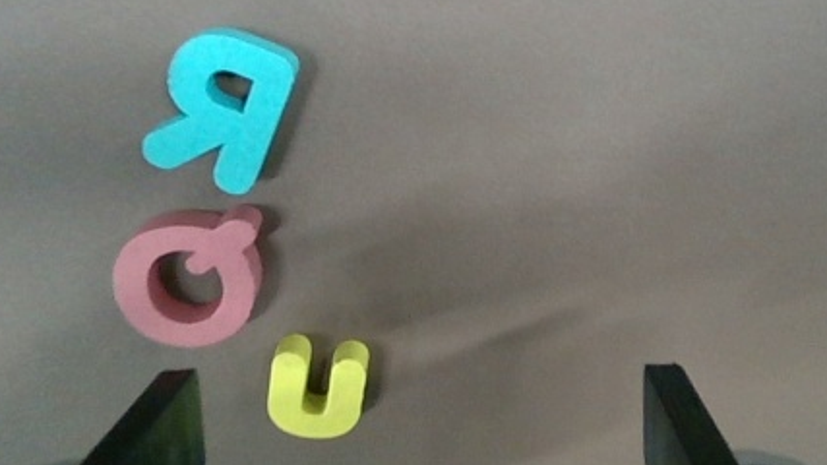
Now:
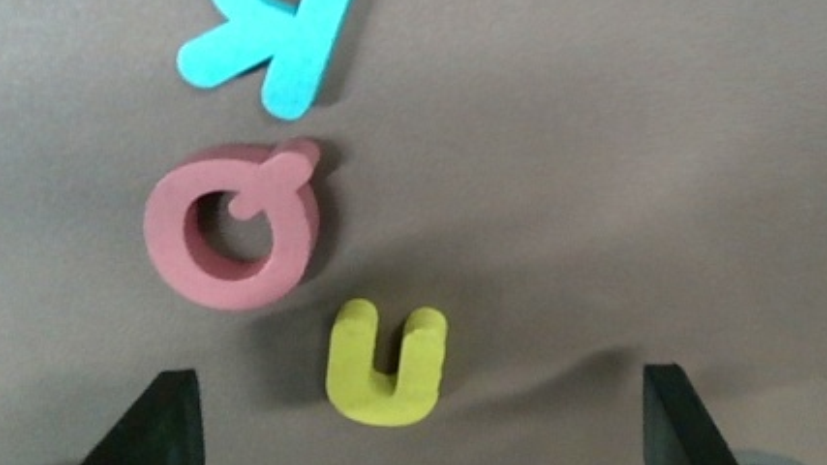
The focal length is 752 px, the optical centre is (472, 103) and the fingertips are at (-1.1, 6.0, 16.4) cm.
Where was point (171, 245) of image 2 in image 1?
[136, 294]
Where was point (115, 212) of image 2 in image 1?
[86, 266]
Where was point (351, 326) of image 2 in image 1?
[288, 358]
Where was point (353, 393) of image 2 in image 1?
[289, 412]
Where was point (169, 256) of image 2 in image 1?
[134, 304]
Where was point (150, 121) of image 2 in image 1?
[118, 193]
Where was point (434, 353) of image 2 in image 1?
[358, 378]
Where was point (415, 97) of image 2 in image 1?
[342, 173]
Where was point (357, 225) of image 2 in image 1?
[295, 273]
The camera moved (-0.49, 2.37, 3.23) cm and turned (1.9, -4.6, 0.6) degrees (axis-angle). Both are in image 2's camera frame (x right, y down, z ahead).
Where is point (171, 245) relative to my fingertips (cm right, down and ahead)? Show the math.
Same point in image 1: (136, 294)
Lens distortion: small
With the camera's turn undone = (136, 294) rotated by (-1.9, 4.6, -0.6) degrees = (206, 317)
Disparity in y = 317 - 245 = 72 px
Pixels from centre = 317 - 103 = 214 px
Depth = (focal length * move down - pixels from centre * move ahead) / disparity = (752 * 2.37 - 214 * 3.23) / 72 = (1782.24 - 691.22) / 72 = 1091.02 / 72 = 15.2 cm
Right of the camera = (x - centre x) * depth / focal length = (171 - 472) * 15.2 / 752 = -6.1 cm
Down from the camera = (y - centre y) * depth / focal length = (245 - 103) * 15.2 / 752 = 2.9 cm
From the fingertips = (right, down, depth) - fingertips = (-6.1, 2.9, 15.2) - (-1.1, 6.0, 16.4) = (-5.0, -3.1, -1.2) cm
If I closed now, would that point be between the fingertips? no
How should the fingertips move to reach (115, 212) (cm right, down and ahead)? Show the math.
Same point in image 1: (86, 266)
Lens distortion: small
With the camera's turn undone = (86, 266) rotated by (-1.9, 4.6, -0.6) degrees = (159, 289)
Disparity in y = 289 - 212 = 77 px
Pixels from centre = 289 - 103 = 186 px
Depth = (focal length * move down - pixels from centre * move ahead) / disparity = (752 * 2.37 - 186 * 3.23) / 77 = (1782.24 - 600.78) / 77 = 1181.46 / 77 = 15.3 cm
Right of the camera = (x - centre x) * depth / focal length = (115 - 472) * 15.3 / 752 = -7.3 cm
Down from the camera = (y - centre y) * depth / focal length = (212 - 103) * 15.3 / 752 = 2.2 cm
From the fingertips = (right, down, depth) - fingertips = (-7.3, 2.2, 15.3) - (-1.1, 6.0, 16.4) = (-6.2, -3.8, -1.1) cm
If I closed now, would that point be between the fingertips? no
